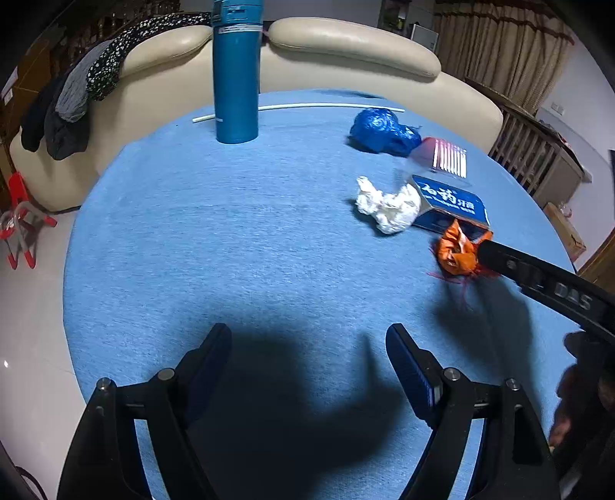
[request] How far is the spot at pixel [339, 141] from where the picture was taken, in cm? Round it.
[reply] 33
[request] Of the spot at pixel [334, 382] and the spot at pixel [468, 334], which one is farther from the camera?
[reply] spot at pixel [468, 334]
[request] please estimate depth for the spot at pixel [476, 121]
(in cm) Round it.
[reply] 57
